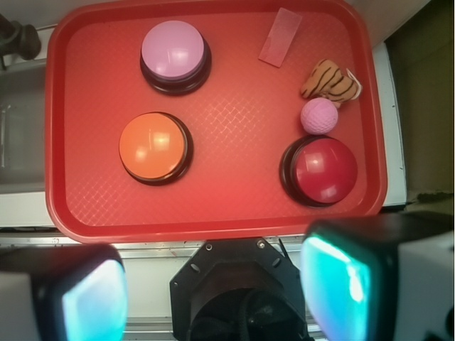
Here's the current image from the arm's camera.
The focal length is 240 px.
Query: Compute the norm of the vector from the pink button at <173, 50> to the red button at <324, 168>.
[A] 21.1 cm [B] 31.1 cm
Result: [A]
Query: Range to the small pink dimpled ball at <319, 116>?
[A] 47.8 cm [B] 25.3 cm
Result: [B]
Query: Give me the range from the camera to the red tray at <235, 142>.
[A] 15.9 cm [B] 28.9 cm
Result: [B]
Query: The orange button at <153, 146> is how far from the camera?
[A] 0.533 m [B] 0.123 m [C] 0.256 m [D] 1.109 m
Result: [C]
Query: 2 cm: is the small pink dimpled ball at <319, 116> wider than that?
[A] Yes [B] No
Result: [A]
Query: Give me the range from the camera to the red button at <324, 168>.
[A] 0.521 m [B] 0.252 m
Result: [B]
